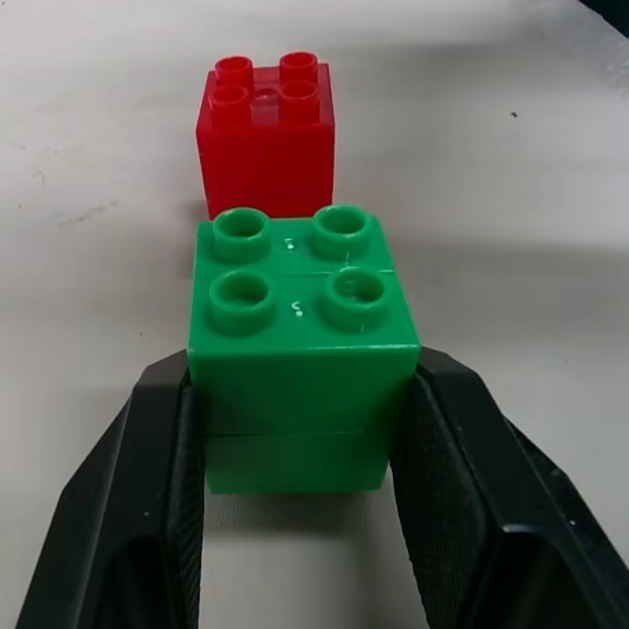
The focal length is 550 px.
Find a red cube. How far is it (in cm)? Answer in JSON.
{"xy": [265, 133], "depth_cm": 12.6}
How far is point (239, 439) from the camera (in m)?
0.091
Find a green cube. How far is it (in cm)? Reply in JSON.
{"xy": [299, 347], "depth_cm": 7.8}
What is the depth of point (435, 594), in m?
0.075
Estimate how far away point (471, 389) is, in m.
0.075
